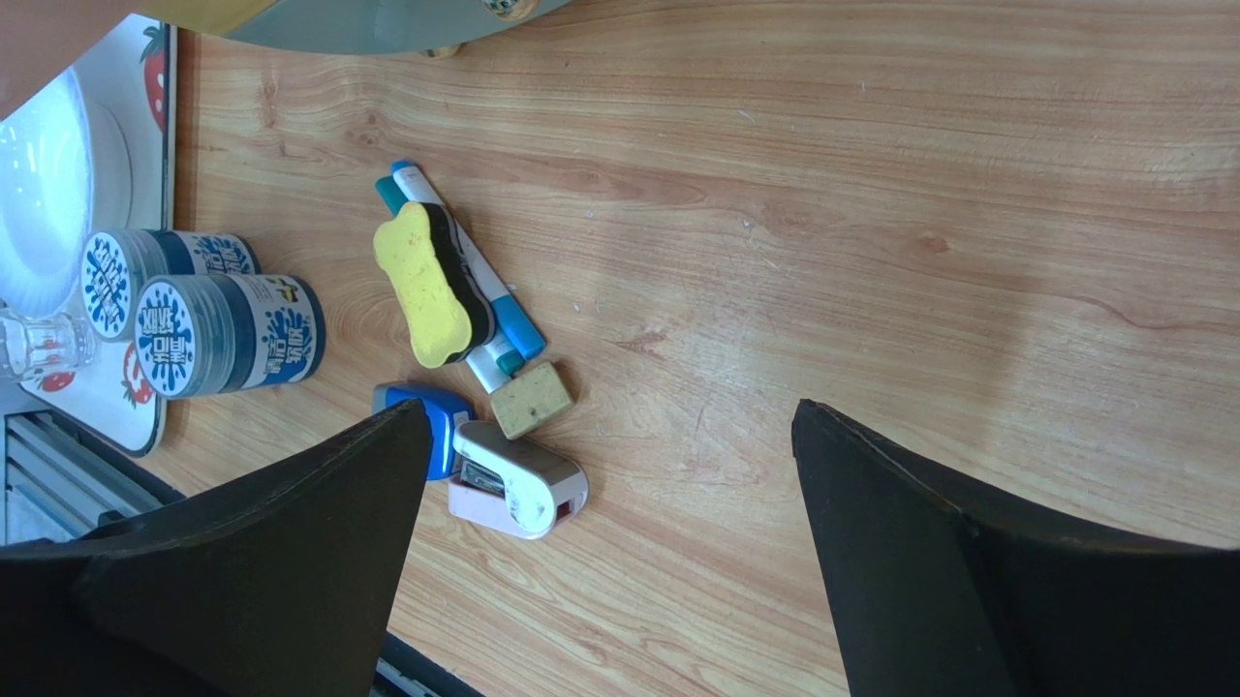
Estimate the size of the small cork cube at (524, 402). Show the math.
Physical span: about 3.3 cm
Opposite edges: (496, 419), (562, 381)
Apparent span = sqrt((562 - 496)^2 + (419 - 381)^2) = 76 px
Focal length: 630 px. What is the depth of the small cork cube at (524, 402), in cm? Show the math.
Depth = focal length * physical span / apparent span = 630 * 3.3 / 76 = 27.4 cm
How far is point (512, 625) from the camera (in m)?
0.31
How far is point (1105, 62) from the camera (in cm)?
17.8
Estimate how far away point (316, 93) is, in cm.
34.7
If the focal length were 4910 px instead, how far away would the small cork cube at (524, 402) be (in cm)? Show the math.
Depth = focal length * physical span / apparent span = 4910 * 3.3 / 76 = 213.2 cm
